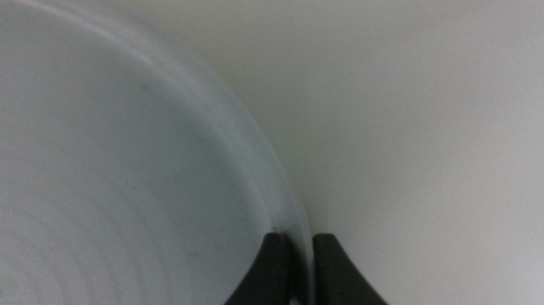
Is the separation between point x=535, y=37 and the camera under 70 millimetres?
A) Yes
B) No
B
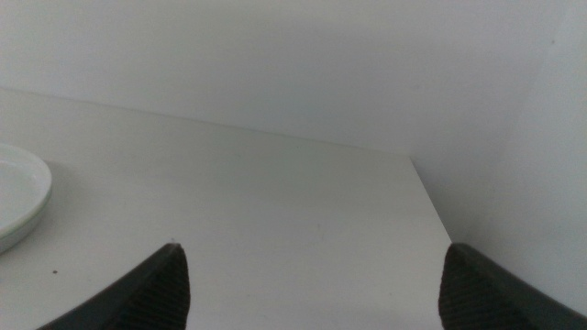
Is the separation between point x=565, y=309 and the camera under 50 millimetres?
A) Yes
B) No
B
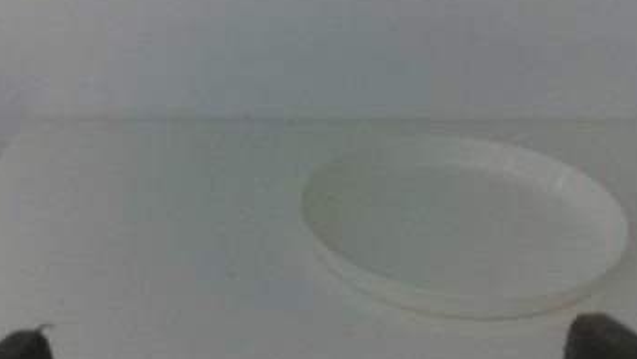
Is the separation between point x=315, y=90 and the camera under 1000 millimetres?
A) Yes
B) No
A
